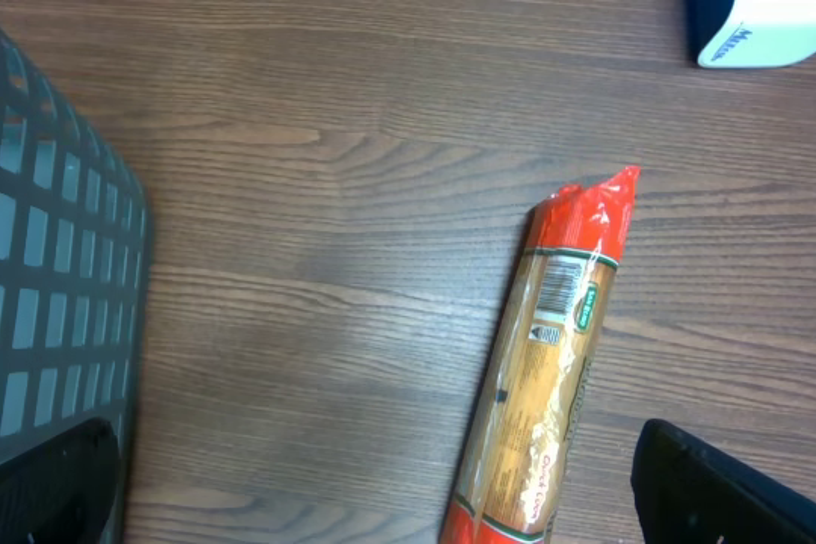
Query: Relative to my gripper, is the white barcode scanner at pixel (747,32) on the left or the right?
Result: The side of the gripper that the white barcode scanner at pixel (747,32) is on is the right.
Query: Seen from my wrist camera, is the white barcode scanner at pixel (747,32) above or below my line, and how far? Measure in mm.
Result: From the hand camera's perspective, the white barcode scanner at pixel (747,32) is offset from the gripper centerline by 74mm up.
Query: Where along the depth axis is the white barcode scanner at pixel (747,32), counting from the camera? Measure in mm.
Result: The white barcode scanner at pixel (747,32) appears at a camera distance of 353mm.
